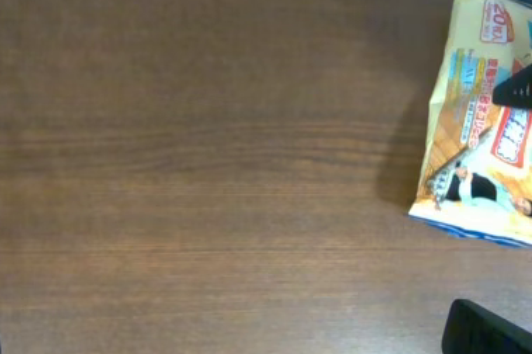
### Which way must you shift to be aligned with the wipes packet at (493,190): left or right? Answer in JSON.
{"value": "right"}

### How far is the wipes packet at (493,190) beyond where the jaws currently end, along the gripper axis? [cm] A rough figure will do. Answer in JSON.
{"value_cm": 24}

